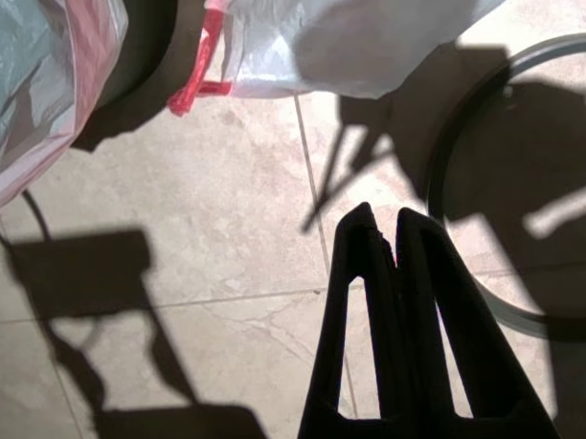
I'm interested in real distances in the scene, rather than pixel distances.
Input: The point at x=264, y=37 from the point at x=125, y=98, distance? Roughly is fine. Write numbers in words.
Output: Twenty-six centimetres.
Input: Is the point at x=264, y=37 more remote from the camera than the point at x=156, y=322?
Output: No.
Input: How far away from the viewer does the point at x=172, y=376 sit? Roughly is fine. Write numbers in words.
Output: Sixty-three centimetres.
Input: What's the depth of the point at x=125, y=98 in this frame? Roughly is fine. Write numbers in words.
Output: Fifty-five centimetres.
Input: Give me the depth of the point at x=150, y=117. Roughly is fine. Write numbers in words.
Output: Fifty-five centimetres.
